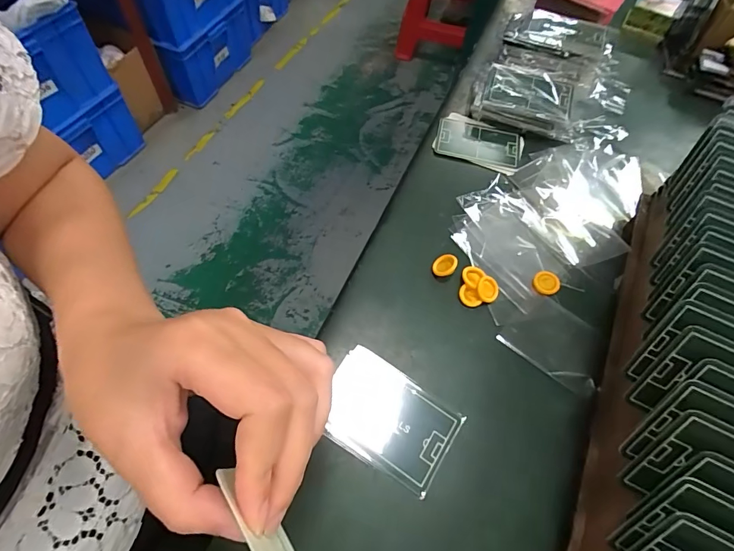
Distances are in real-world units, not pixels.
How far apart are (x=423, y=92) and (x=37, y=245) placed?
1661mm

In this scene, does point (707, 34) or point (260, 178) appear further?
point (260, 178)

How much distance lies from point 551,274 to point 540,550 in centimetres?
19.2

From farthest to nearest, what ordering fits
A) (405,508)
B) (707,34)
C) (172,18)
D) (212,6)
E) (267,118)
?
(267,118) > (212,6) > (172,18) > (707,34) > (405,508)

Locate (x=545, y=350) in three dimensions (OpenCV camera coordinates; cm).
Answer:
(13.4, 5.6, 29.5)

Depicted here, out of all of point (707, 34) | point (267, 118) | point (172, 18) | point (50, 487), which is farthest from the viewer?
point (267, 118)

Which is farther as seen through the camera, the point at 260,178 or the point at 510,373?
the point at 260,178

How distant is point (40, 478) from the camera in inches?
10.42

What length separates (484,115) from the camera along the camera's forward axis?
16.15 inches

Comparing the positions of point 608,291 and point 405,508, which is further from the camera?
point 608,291

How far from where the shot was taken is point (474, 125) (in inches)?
16.41

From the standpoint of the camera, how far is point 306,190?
1329mm

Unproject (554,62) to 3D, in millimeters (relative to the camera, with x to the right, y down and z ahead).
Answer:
(201, -229, 423)

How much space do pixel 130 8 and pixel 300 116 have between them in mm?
611

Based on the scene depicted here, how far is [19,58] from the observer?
20.5cm

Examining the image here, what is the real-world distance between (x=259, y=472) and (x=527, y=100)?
16.01 inches

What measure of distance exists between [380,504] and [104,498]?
213mm

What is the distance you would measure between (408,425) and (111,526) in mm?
239

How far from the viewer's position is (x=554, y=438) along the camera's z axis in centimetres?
26.3

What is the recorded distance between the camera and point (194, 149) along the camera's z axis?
139.2 cm

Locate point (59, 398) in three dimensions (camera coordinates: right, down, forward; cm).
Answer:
(-23.3, 9.3, 29.9)

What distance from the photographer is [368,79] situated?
1674 millimetres

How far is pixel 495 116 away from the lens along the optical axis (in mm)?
408
